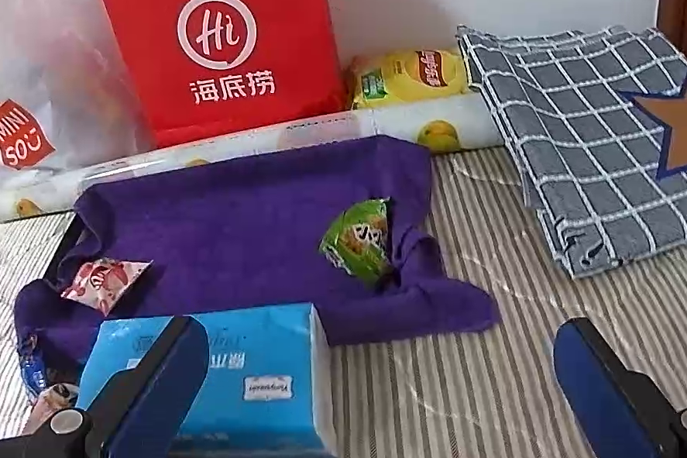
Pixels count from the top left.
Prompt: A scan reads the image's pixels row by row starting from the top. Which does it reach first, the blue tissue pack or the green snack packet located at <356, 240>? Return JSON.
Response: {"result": "the green snack packet"}

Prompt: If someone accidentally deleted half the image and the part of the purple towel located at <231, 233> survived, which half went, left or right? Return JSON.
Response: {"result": "right"}

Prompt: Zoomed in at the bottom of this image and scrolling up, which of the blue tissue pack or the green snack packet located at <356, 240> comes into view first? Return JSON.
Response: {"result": "the blue tissue pack"}

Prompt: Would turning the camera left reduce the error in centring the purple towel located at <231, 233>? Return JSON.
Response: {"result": "yes"}

